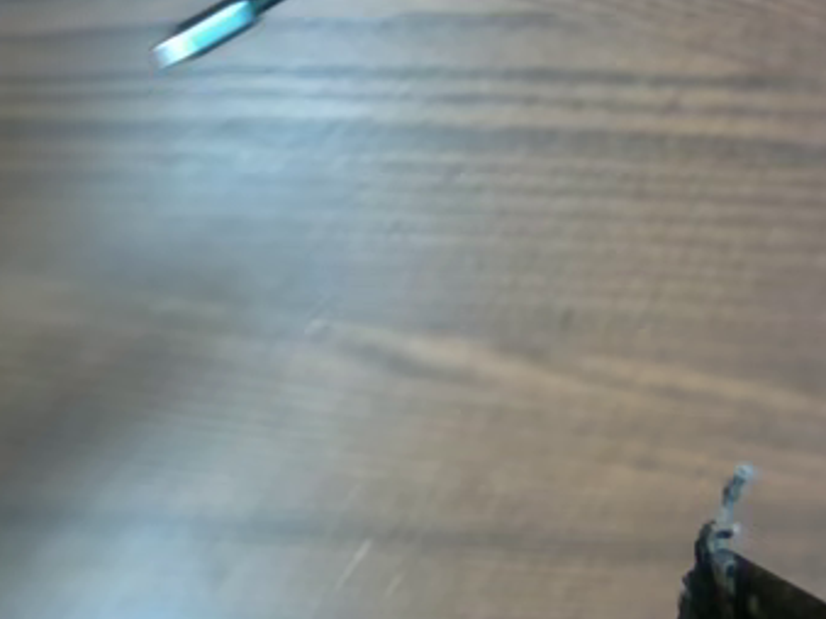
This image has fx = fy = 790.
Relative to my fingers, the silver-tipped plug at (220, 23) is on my left.
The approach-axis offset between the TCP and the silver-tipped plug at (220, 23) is 7.7 in.
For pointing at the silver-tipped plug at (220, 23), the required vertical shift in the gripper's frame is up.
